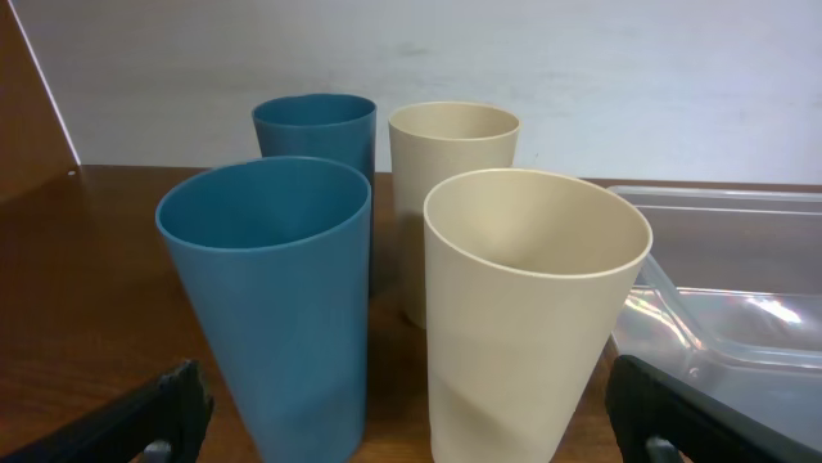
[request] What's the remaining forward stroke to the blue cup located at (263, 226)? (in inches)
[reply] 5.5
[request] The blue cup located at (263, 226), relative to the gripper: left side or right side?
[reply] left
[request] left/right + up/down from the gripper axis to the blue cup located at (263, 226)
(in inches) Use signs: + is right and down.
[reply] -3.2, 1.1
